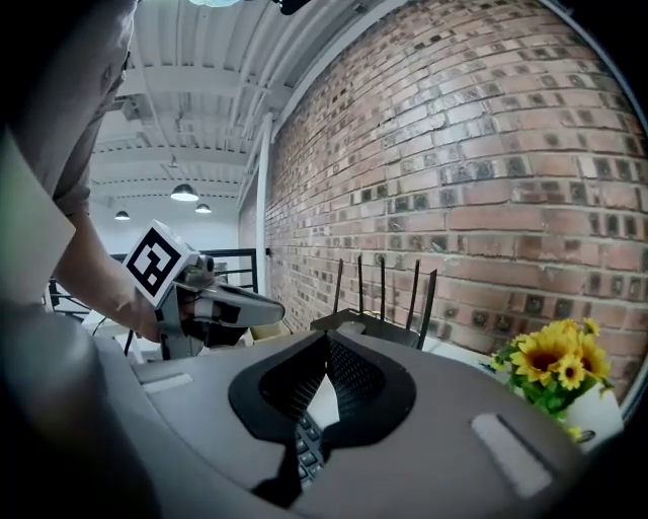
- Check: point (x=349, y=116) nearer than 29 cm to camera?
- No.
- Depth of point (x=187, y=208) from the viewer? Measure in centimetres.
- It's 342.1 cm away.
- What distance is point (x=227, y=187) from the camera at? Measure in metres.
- 3.781 m, roughly.
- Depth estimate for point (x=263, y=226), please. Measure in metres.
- About 1.422 m from the camera.
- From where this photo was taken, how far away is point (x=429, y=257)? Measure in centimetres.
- It's 37.7 cm away.
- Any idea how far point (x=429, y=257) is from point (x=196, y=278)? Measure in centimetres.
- Around 49.4 cm.
